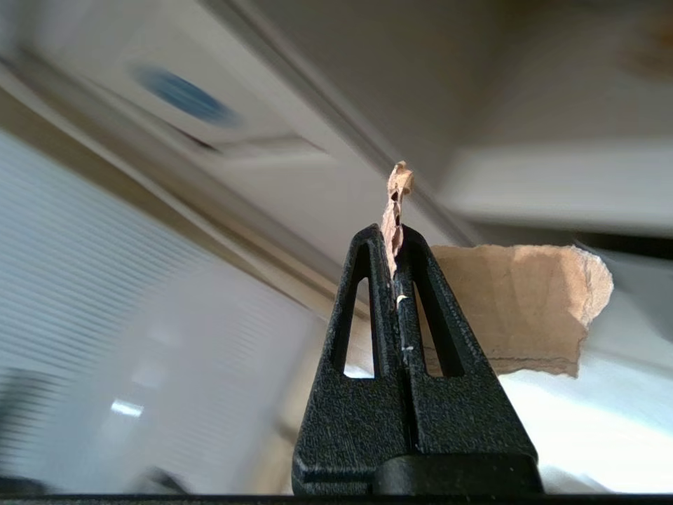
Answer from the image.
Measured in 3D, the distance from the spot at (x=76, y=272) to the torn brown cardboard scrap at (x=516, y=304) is 29.9 inches.
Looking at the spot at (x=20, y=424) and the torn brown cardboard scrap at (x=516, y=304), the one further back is the spot at (x=20, y=424).
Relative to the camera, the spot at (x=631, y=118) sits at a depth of 14.2 inches.
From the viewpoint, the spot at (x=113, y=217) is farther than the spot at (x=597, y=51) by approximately 13.2 inches.
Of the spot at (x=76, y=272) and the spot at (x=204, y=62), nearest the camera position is the spot at (x=204, y=62).
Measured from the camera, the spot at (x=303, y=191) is 22.1 inches away.
